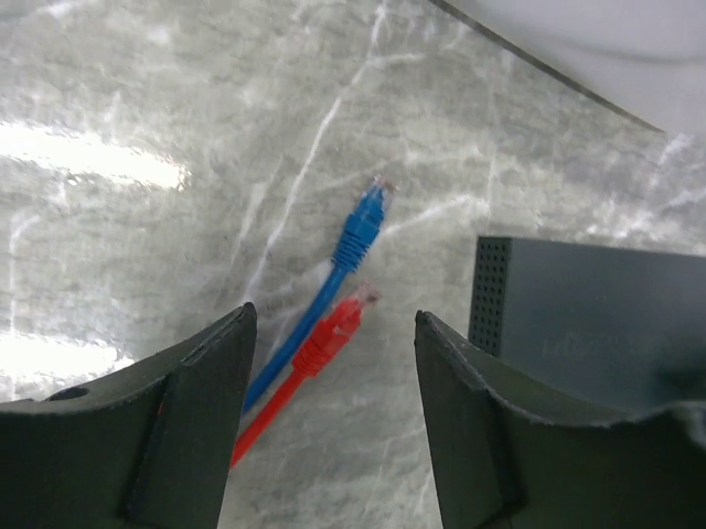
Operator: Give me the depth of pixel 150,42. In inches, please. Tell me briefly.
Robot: In camera coordinates, pixel 150,42 has a depth of 6.1 inches.
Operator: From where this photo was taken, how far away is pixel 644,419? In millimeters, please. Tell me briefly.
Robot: Along the camera's viewing axis, pixel 644,419 is 39 millimeters out.
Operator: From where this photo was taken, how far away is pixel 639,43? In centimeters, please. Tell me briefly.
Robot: Pixel 639,43 sits 17.4 centimeters from the camera.
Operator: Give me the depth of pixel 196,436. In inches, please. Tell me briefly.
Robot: From the lens, pixel 196,436 is about 3.8 inches away.
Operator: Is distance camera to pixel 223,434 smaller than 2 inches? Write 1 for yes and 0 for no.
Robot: 0
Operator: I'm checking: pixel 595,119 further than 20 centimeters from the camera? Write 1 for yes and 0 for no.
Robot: 1
